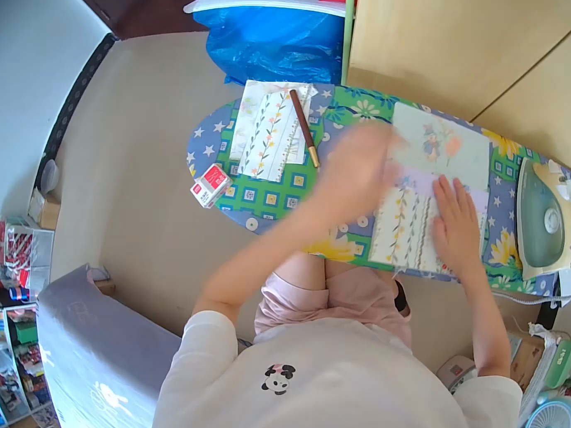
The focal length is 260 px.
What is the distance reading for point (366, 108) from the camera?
38.7 centimetres

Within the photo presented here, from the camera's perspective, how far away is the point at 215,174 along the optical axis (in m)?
0.376

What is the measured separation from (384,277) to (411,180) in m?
0.410

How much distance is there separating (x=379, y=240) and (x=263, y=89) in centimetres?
31.6

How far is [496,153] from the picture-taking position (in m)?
0.350

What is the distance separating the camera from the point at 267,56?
2.185 feet

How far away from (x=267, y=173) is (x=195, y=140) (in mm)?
147

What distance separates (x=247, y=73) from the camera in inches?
30.93

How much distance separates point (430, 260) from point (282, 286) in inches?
11.20

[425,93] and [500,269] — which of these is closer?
[500,269]

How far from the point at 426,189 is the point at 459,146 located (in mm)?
114

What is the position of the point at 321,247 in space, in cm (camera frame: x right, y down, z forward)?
(5.3, 5.0, 37.9)

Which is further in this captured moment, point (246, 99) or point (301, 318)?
point (301, 318)

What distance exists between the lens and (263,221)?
0.388m

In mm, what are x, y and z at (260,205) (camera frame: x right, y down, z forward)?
(-38, -14, 390)

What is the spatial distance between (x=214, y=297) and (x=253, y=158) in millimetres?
218

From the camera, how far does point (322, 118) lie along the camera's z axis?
15.50 inches

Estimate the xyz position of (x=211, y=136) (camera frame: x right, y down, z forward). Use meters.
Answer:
(-0.128, -0.132, 0.411)

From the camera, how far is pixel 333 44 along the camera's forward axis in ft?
2.010

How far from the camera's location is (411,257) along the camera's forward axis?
1.173 ft
